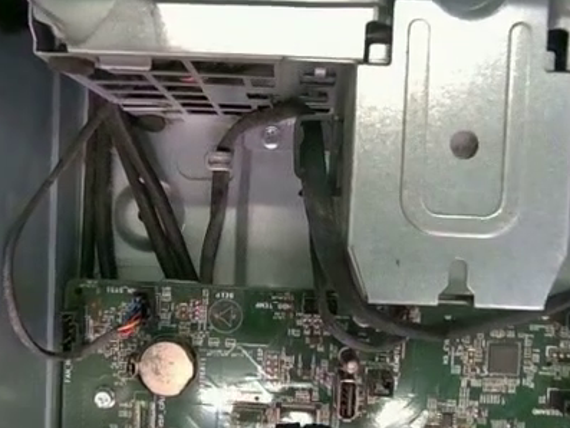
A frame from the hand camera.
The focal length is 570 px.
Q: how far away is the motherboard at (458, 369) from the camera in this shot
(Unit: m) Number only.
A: 0.209
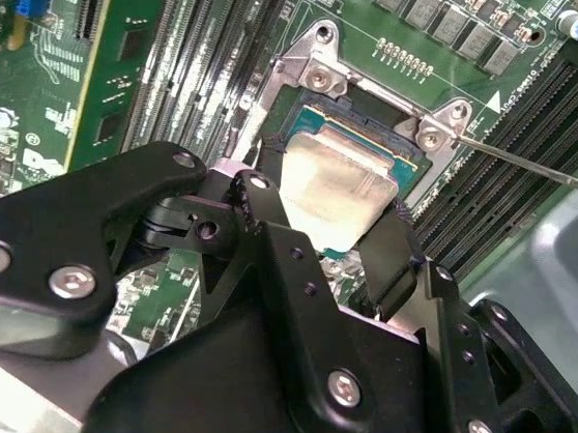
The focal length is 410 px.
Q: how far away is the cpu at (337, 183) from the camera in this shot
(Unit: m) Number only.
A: 0.142
